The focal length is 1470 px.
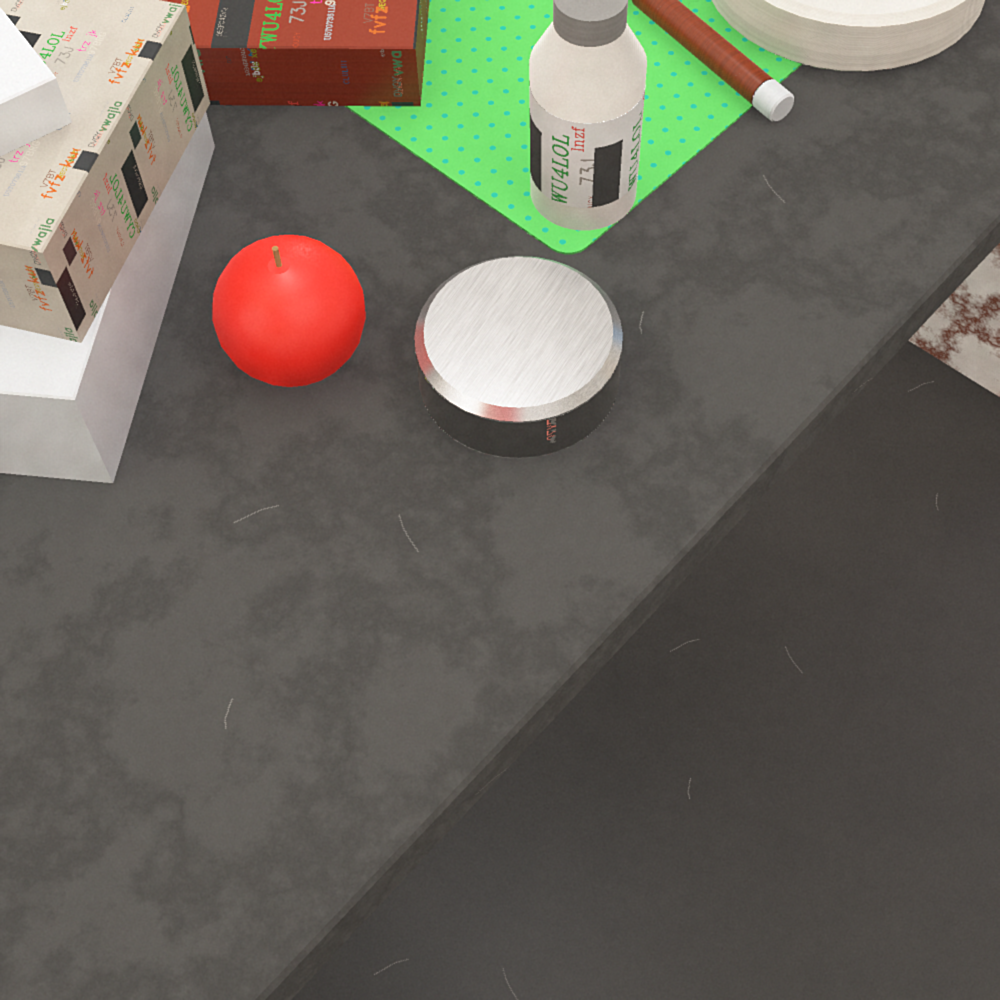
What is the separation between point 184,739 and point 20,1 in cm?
30.1

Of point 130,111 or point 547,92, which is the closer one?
point 130,111

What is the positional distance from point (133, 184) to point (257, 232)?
10.1cm

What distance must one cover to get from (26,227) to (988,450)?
1.161 m

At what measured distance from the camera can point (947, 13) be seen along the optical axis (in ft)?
2.283

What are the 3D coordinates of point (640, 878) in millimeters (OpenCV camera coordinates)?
(120, 324, 1260)

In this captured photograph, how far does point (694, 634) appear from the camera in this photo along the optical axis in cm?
137.9

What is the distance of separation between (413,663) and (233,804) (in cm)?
8.4

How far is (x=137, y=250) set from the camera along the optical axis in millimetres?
607

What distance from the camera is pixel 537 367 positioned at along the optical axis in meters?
0.587

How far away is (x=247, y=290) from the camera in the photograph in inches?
23.04

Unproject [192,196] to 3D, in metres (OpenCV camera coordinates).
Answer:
(-0.141, -0.139, 0.674)

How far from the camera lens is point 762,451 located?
1.987 ft

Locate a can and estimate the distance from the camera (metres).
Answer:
(518, 356), 0.590 metres

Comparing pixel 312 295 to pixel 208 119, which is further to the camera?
pixel 208 119

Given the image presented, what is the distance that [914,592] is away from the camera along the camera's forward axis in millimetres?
1397

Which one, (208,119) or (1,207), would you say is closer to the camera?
(1,207)

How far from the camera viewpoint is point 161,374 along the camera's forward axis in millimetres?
633
